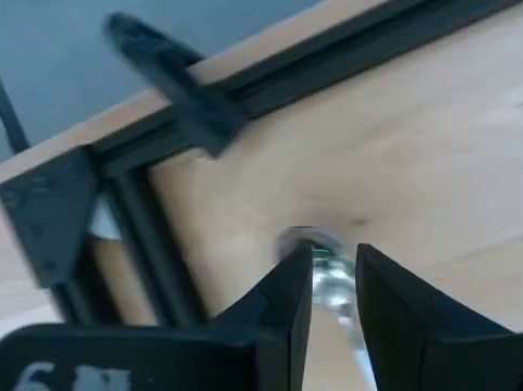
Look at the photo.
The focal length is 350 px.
**Which sits further from the lens, the point at x=158, y=79 or the point at x=304, y=101? Use a full sentence.**
Of the point at x=304, y=101 and the point at x=158, y=79, the one farther from the camera is the point at x=304, y=101.

**Work out how far the point at x=428, y=139 is from the camera's viewpoint. Use a full sentence.**
From the viewpoint of this photo, the point at x=428, y=139 is 153 mm away.

**Is the point at x=224, y=224 more remote from the camera than the point at x=409, y=129?**
Yes.

**Less than 400 mm from the camera: is that where the point at x=254, y=165 is?**
Yes.

**How far is the point at x=111, y=121 away from the point at x=409, y=129? Use a full sentence.**
Measured point to point, the point at x=111, y=121 and the point at x=409, y=129 are 151 mm apart.

**How much distance separates the camera from the point at x=111, y=121? Use a full sentence.**
From the viewpoint of this photo, the point at x=111, y=121 is 194 mm away.

**If you measured straight from the point at x=428, y=139 to the point at x=158, y=79 with a ruler, what would you get? Use a full sentence.**
The direct distance between the point at x=428, y=139 and the point at x=158, y=79 works out to 118 mm.

